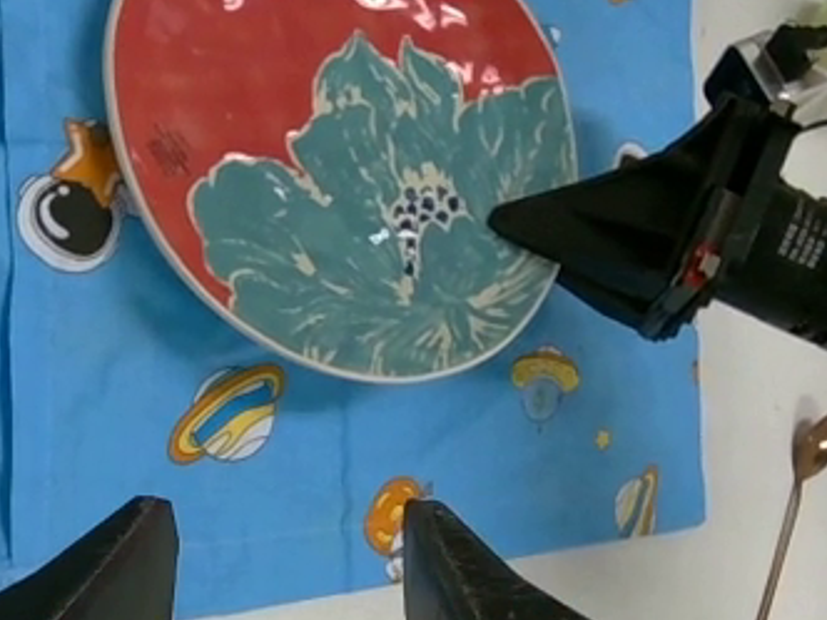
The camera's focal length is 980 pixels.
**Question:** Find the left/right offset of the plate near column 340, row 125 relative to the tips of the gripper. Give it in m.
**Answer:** Right by 0.015 metres.

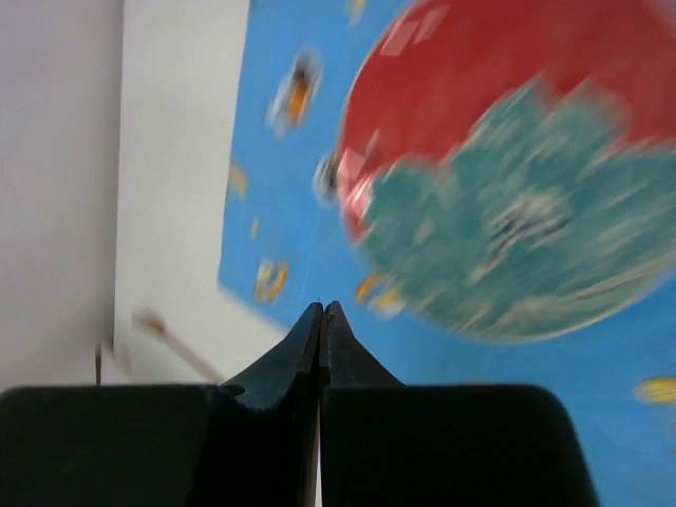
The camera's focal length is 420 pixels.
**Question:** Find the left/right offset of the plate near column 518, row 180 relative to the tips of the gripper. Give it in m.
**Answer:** Right by 0.111 metres.

